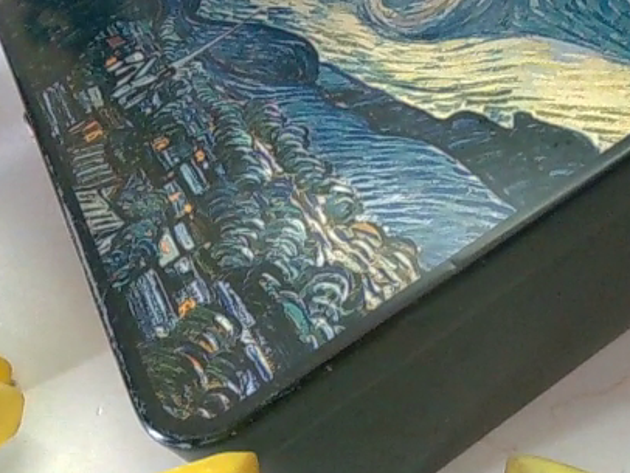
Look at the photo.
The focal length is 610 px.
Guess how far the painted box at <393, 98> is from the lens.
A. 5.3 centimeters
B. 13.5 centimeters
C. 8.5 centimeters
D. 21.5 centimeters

B

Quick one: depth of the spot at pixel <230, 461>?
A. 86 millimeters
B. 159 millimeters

A

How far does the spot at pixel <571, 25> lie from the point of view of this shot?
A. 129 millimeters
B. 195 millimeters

A

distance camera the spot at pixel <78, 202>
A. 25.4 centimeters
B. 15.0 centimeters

B

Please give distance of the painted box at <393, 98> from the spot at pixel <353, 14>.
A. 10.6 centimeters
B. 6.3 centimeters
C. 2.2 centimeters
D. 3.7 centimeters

D

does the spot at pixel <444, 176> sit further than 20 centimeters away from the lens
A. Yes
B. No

B

